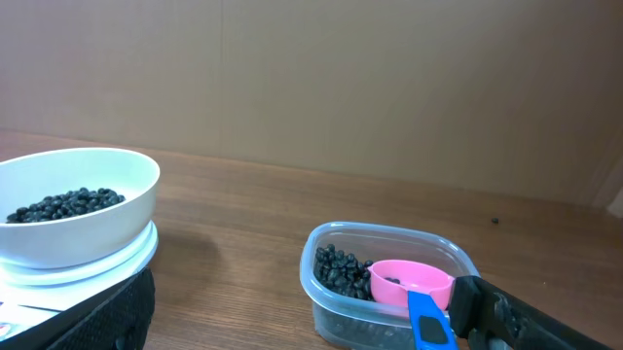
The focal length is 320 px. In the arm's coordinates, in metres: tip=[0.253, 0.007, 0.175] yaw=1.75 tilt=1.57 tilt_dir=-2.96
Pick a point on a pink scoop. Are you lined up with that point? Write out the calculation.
Pink scoop: pixel (424, 280)
Where the gripper would land if it went straight down: below the picture
Gap right in the picture ≈ 0.131 m
Gap up in the picture ≈ 0.174 m
Picture right, in the arm's axes = (cos(yaw), sin(yaw)) = (cos(1.75), sin(1.75)) = (-0.178, 0.984)
Picture up, in the arm's axes = (-sin(yaw), cos(yaw)) = (-0.984, -0.178)
Move = gap right * picture right + gap up * picture up = 0.131 * (-0.178, 0.984) + 0.174 * (-0.984, -0.178) = (-0.195, 0.098) m
Target = tip + move = (0.253, 0.007) + (-0.195, 0.098) = (0.058, 0.105) m
Distance to move = sqrt((-0.195)^2 + 0.098^2) = 0.218 m
Lined up (within 0.02 m)? 0.218 >= 0.02, so no
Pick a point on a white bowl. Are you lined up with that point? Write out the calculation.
White bowl: pixel (65, 242)
Where the gripper would land if it went straight down: below the picture
Gap right in the picture ≈ -0.195 m
Gap up in the picture ≈ 0.141 m
Picture right, in the arm's axes = (cos(yaw), sin(yaw)) = (cos(1.75), sin(1.75)) = (-0.178, 0.984)
Picture up, in the arm's axes = (-sin(yaw), cos(yaw)) = (-0.984, -0.178)
Move = gap right * picture right + gap up * picture up = -0.195 * (-0.178, 0.984) + 0.141 * (-0.984, -0.178) = (-0.104, -0.217) m
Target = tip + move = (0.253, 0.007) + (-0.104, -0.217) = (0.149, -0.210) m
Distance to move = sqrt((-0.104)^2 + (-0.217)^2) = 0.241 m
Lined up (within 0.02 m)? 0.241 >= 0.02, so no
